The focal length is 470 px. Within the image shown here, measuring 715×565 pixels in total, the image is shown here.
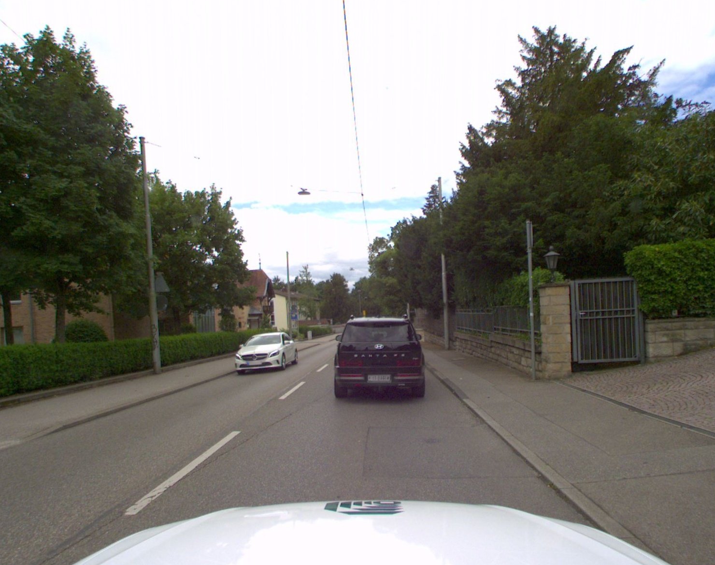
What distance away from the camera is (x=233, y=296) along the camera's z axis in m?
30.3

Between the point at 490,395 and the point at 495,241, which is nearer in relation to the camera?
the point at 490,395

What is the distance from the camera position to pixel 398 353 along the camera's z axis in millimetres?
8780

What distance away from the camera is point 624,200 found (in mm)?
12046

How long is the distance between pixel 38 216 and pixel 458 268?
46.7ft

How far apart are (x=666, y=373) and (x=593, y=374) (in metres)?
1.47

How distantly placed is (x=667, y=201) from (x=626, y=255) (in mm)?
2269

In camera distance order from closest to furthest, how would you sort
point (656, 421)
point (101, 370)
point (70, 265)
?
point (656, 421) < point (70, 265) < point (101, 370)

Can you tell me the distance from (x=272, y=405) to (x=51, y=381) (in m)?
7.95

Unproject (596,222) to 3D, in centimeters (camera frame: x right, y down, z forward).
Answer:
(583, -141, 1161)

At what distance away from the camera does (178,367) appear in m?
19.9

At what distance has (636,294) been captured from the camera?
10.2 metres

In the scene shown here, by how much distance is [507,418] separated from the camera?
23.0 feet

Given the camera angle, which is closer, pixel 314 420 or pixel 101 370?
pixel 314 420

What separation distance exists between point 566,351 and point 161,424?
8286 mm

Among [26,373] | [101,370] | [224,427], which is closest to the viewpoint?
[224,427]

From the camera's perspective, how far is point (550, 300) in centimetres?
1022

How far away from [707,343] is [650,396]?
144 inches

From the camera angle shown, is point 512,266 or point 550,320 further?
point 512,266

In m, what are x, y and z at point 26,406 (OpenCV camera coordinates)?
(-7.69, 2.85, 10.65)

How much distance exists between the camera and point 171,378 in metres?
16.0

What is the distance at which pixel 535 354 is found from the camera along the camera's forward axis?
10.9m

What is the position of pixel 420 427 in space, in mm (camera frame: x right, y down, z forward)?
(947, 2163, 6898)
